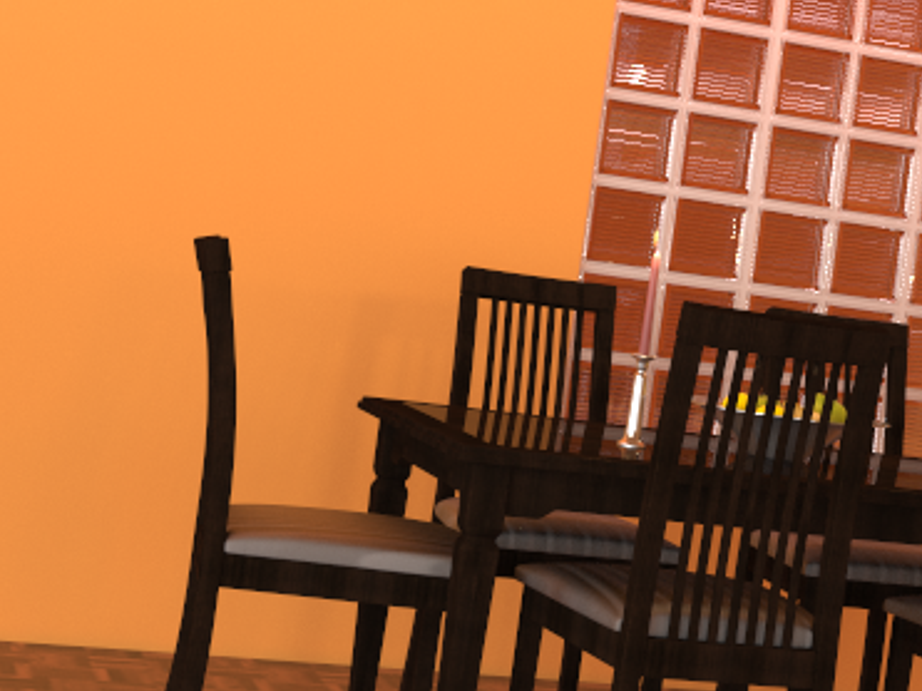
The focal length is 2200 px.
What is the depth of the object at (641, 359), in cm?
323.6
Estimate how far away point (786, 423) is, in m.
3.358
